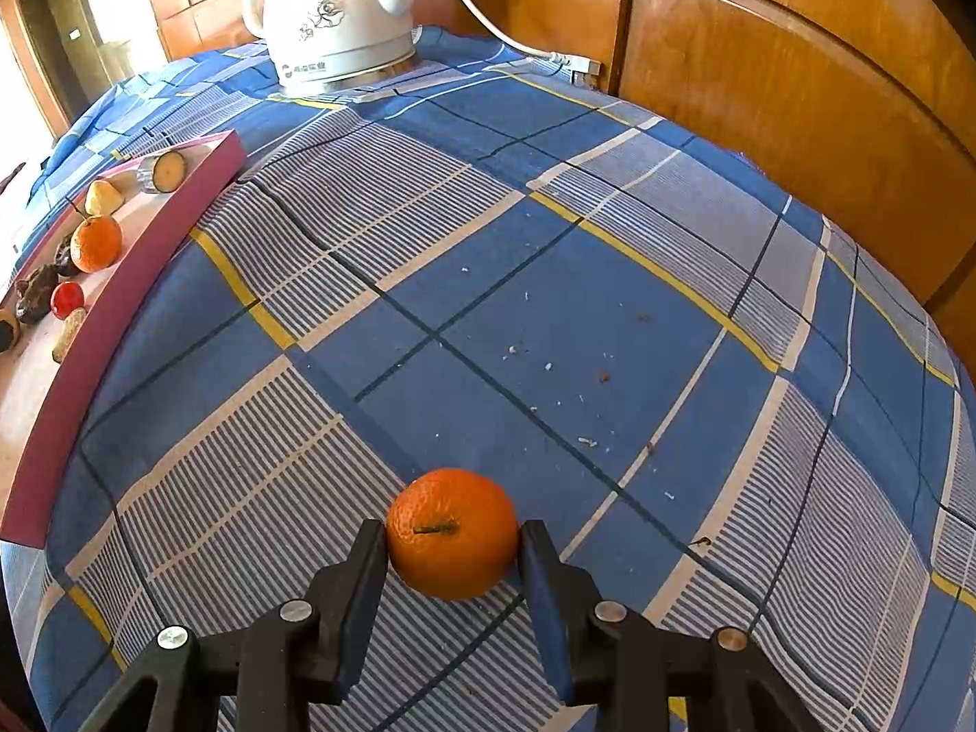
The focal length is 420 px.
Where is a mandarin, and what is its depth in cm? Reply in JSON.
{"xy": [452, 533], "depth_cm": 10.8}
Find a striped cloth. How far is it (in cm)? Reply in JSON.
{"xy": [598, 324], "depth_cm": 17.7}
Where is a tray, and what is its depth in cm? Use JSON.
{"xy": [118, 297], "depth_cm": 16.8}
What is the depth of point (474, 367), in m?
0.168
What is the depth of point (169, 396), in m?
0.161
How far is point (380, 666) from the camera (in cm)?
12.0
